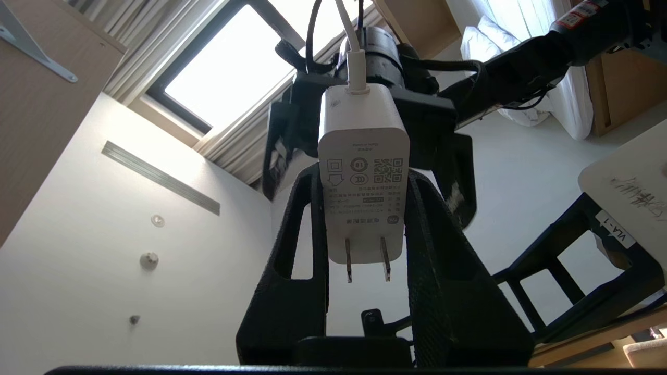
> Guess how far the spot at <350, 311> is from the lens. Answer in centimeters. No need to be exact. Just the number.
212
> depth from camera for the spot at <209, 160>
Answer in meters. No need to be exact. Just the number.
2.72
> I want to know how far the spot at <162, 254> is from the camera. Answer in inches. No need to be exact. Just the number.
73
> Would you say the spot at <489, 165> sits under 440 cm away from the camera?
yep
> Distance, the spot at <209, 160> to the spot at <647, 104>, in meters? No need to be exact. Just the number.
2.77
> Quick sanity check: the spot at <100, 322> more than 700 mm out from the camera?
yep
